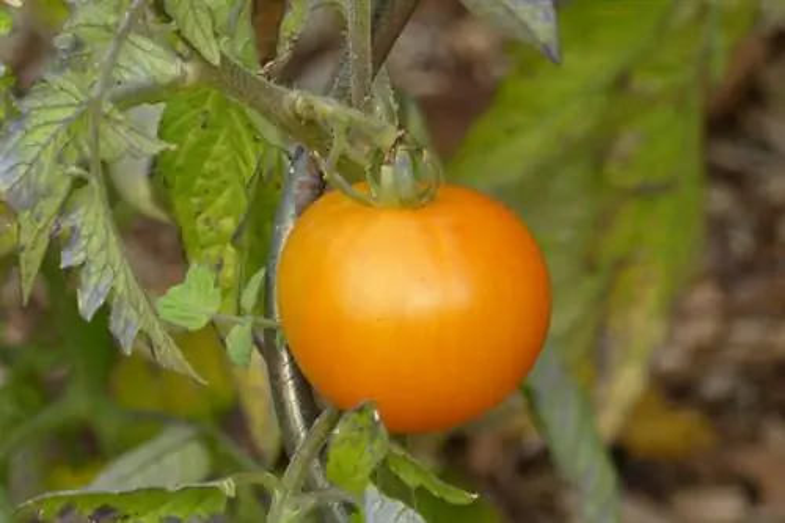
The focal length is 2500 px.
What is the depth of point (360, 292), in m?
0.59
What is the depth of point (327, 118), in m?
0.59
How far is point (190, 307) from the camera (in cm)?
61.2
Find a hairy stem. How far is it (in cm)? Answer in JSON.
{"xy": [303, 115], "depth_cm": 59.5}
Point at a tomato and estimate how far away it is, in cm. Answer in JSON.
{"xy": [415, 307], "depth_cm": 58.7}
